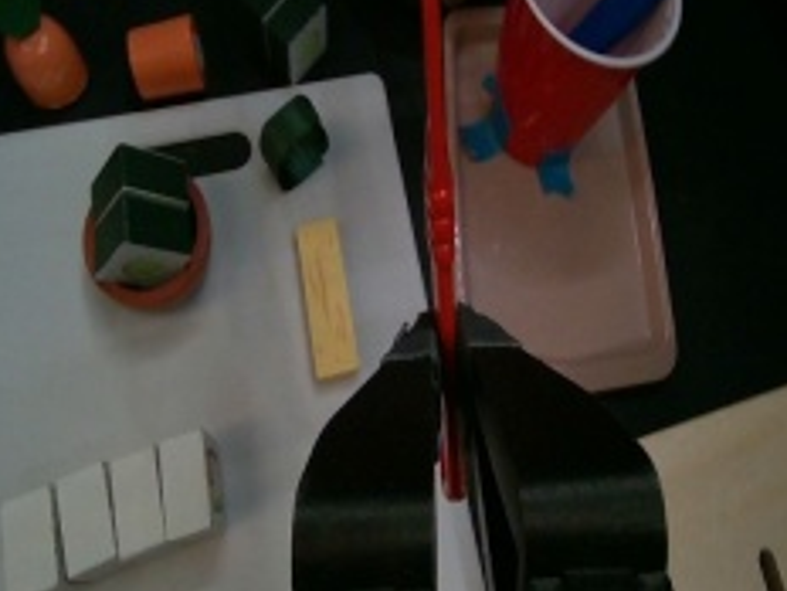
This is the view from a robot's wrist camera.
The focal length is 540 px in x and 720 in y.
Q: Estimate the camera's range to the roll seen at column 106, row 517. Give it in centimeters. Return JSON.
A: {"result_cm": 25.0}
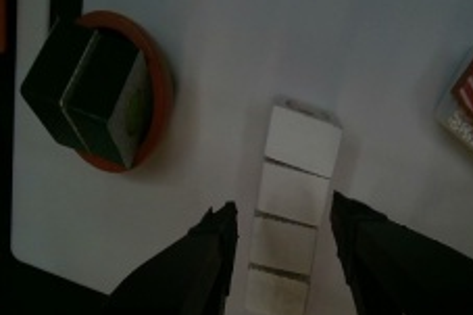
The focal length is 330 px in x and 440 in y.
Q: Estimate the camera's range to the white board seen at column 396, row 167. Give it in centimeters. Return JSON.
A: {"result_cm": 20.3}
